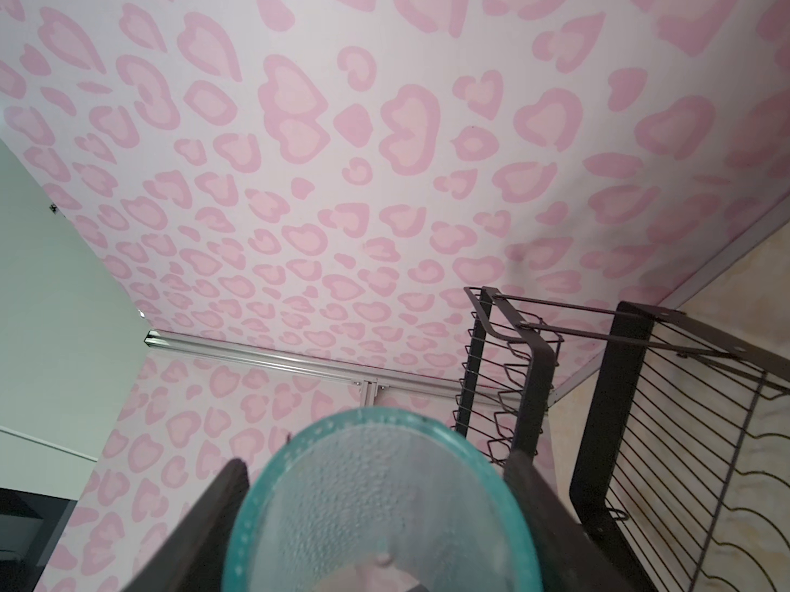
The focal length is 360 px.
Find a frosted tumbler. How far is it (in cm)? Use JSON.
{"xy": [375, 484], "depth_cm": 8.3}
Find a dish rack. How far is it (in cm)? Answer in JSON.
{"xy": [729, 495], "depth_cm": 34.2}
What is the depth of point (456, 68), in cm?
33.4
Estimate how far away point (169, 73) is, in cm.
39.6
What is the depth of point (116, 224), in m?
0.620
